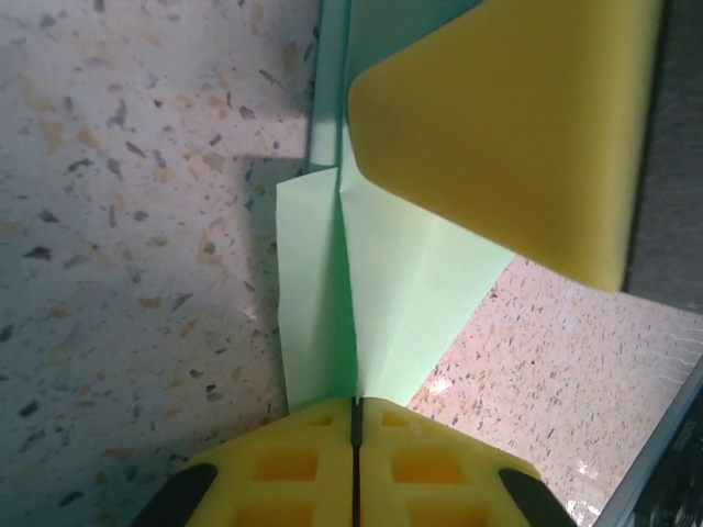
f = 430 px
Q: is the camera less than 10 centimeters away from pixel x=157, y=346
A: Yes
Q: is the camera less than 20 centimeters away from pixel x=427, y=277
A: Yes
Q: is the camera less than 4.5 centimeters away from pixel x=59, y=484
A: No
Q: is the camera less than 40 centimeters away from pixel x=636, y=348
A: Yes
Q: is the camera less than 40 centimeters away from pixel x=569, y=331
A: Yes
